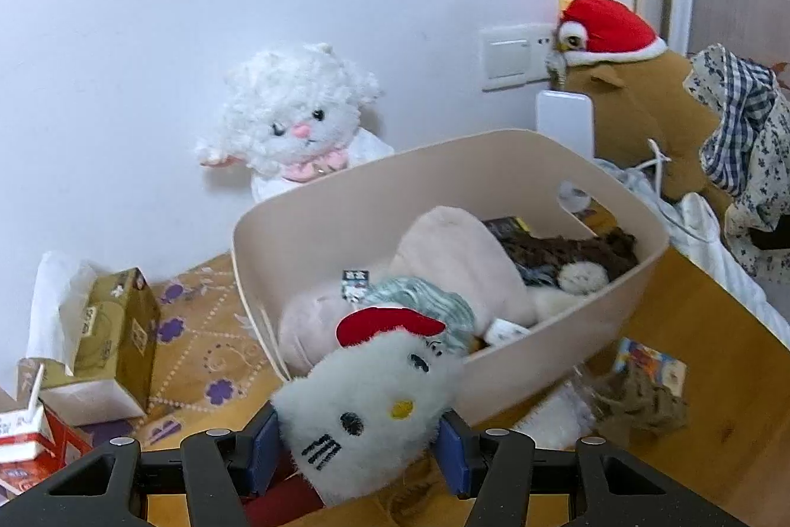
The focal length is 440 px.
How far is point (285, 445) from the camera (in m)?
0.135
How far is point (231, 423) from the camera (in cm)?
34.4
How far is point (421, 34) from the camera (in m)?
0.439
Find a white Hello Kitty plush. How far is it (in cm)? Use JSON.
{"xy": [366, 416], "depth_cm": 13.0}
